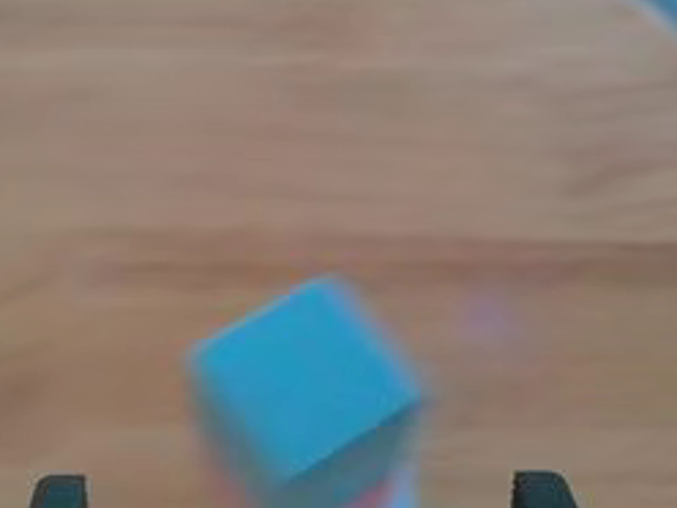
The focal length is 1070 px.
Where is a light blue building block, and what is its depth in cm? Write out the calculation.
Position in the image: (309, 400)
Edge pixels: (256, 313), (365, 496)
Apparent span = √((365 − 256)² + (496 − 313)²) = 213 px
True span ≈ 4.1 cm
Distance = focal length × true span / apparent span = 1070 × 4.1 / 213 = 20.6 cm
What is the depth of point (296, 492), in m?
0.185
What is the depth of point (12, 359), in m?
0.294
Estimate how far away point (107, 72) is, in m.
0.360
